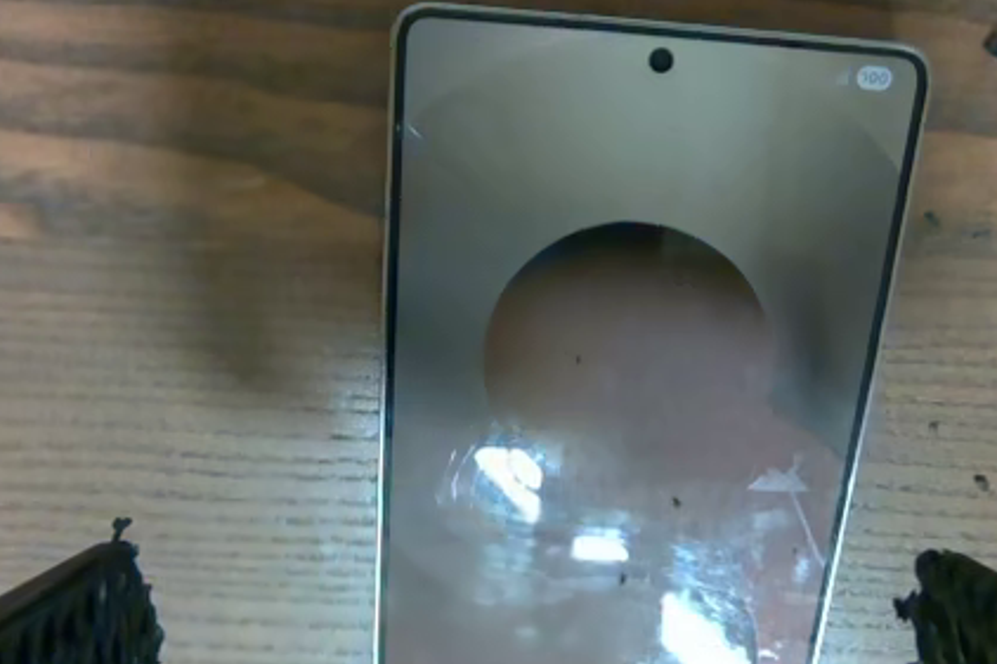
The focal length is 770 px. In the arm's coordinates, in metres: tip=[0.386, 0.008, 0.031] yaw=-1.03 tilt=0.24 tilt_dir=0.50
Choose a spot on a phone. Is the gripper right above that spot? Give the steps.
Phone: at (648, 168)
Going straight down, the gripper lands at: (544, 471)
Error right in the picture ≈ 0.016 m
Error up in the picture ≈ 0.051 m
Picture right, in the arm's axes = (cos(yaw), sin(yaw)) = (cos(-1.03), sin(-1.03)) = (0.515, -0.857)
Picture up, in the arm's axes = (-sin(yaw), cos(yaw)) = (0.857, 0.515)
Move = error right × picture right + error up × picture up = 0.016 × (0.515, -0.857) + 0.051 × (0.857, 0.515) = (0.052, 0.013) m
New position = tip + move = (0.386, 0.008) + (0.052, 0.013) = (0.438, 0.021) m
Distance to move = √(0.052² + 0.013²) = 0.054 m
Lined up (within 0.02 m)? 0.054 ≥ 0.02, so no
